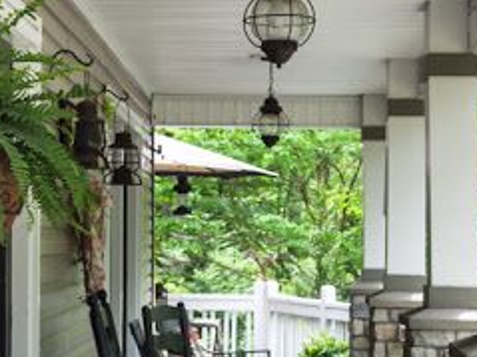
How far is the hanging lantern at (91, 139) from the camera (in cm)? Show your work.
Edge pixels: (90, 98), (88, 170)
Physical size ≈ 29.2 cm
Size in pixels = √((90 - 88)² + (170 - 98)²) = 72 px
Focal length ≈ 1280 px
Depth = focal length × physical size / size in pixels = 1280 × 29.2 / 72 = 519.1 cm
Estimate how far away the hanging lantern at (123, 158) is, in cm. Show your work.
Edge pixels: (123, 129), (126, 187)
Physical size ≈ 35.3 cm
Size in pixels = √((126 - 123)² + (187 - 129)²) = 58 px
Depth = focal length × physical size / size in pixels = 1280 × 35.3 / 58 = 779.0 cm
